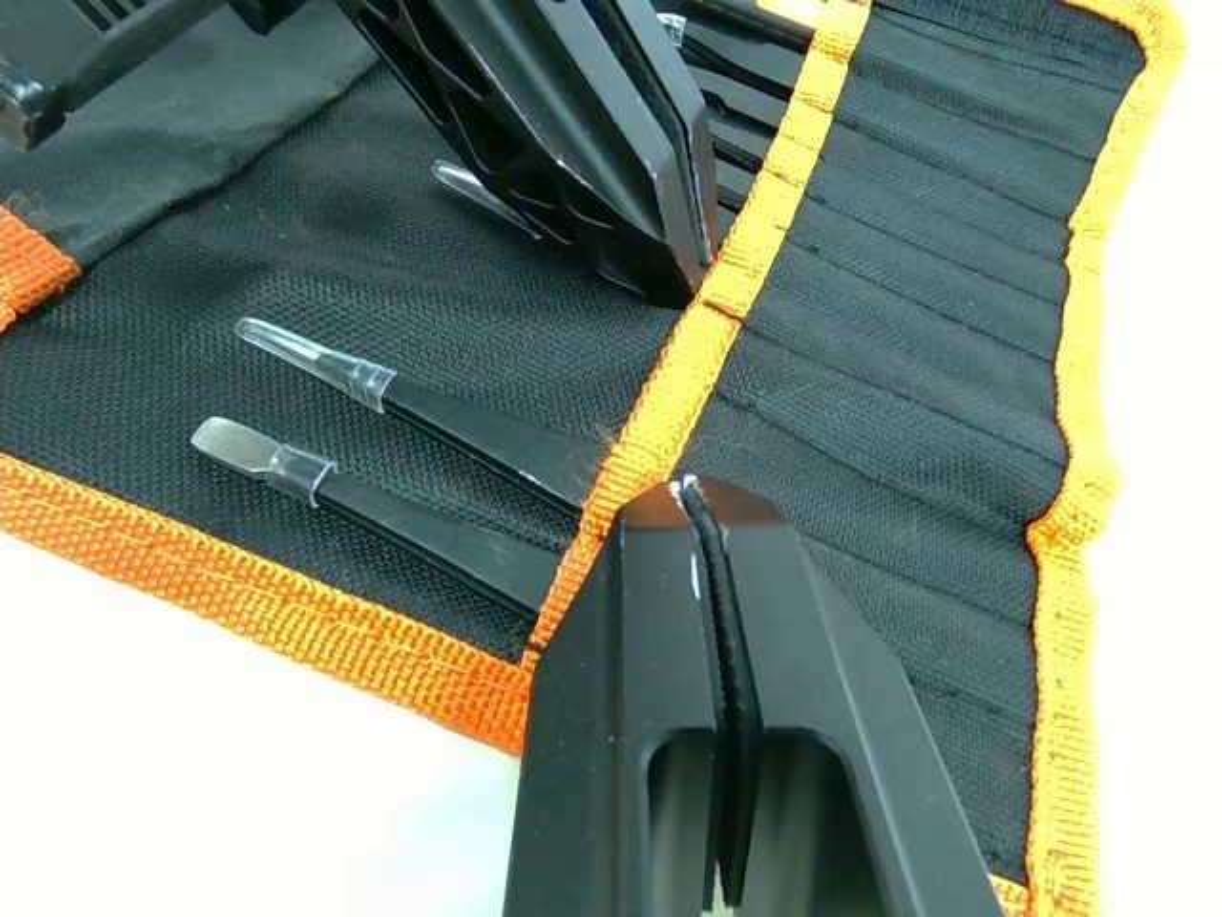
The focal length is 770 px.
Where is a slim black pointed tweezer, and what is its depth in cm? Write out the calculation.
Pixel: (510, 572)
Edges: (198, 428), (547, 589)
Apparent size = √((547 − 198)² + (589 − 428)²) = 384 px
True size ≈ 5.2 cm
Distance = focal length × true size / apparent size = 770 × 5.2 / 384 = 10.4 cm
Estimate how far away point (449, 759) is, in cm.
9.1
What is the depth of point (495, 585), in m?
0.097
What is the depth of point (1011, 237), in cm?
14.9
